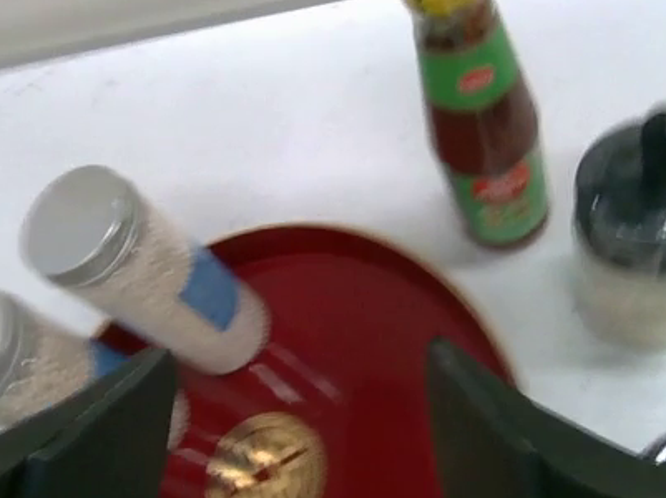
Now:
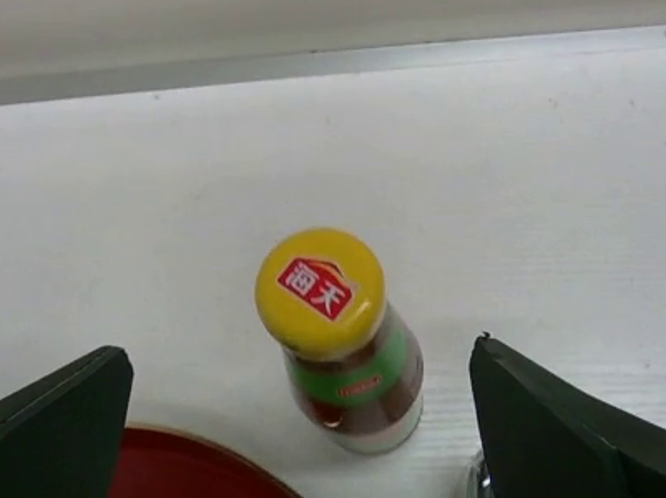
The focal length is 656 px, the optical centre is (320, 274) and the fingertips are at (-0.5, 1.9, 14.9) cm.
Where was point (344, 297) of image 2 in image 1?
out of view
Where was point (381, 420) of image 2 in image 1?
[500, 160]
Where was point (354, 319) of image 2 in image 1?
out of view
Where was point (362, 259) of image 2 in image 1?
out of view
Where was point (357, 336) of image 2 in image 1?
out of view
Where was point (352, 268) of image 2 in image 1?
out of view
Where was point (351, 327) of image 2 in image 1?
out of view
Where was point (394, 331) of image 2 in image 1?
[503, 34]
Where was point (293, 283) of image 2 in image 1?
out of view
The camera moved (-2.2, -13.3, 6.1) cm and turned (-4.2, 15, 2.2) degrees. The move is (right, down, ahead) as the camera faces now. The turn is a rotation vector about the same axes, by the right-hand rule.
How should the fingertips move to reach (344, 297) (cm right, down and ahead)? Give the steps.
In image 1: out of view, so can't triangulate
Depth by eye ≈ 16.2 cm
Right of the camera = (x − centre x) × depth ÷ focal length = (344 − 320) × 16.2 ÷ 656 = 0.6 cm
Down from the camera = (y − centre y) × depth ÷ focal length = (297 − 274) × 16.2 ÷ 656 = 0.6 cm
From the fingertips = (right, down, depth) − fingertips = (0.6, 0.6, 16.2) − (-0.5, 1.9, 14.9) = (1.1, -1.3, 1.3) cm
Between the fingers? no
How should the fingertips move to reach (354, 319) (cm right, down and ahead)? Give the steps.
In image 1: out of view, so can't triangulate
Depth by eye ≈ 16.2 cm
Right of the camera = (x − centre x) × depth ÷ focal length = (354 − 320) × 16.2 ÷ 656 = 0.8 cm
Down from the camera = (y − centre y) × depth ÷ focal length = (319 − 274) × 16.2 ÷ 656 = 1.1 cm
From the fingertips = (right, down, depth) − fingertips = (0.8, 1.1, 16.2) − (-0.5, 1.9, 14.9) = (1.3, -0.8, 1.3) cm
Between the fingers? maybe
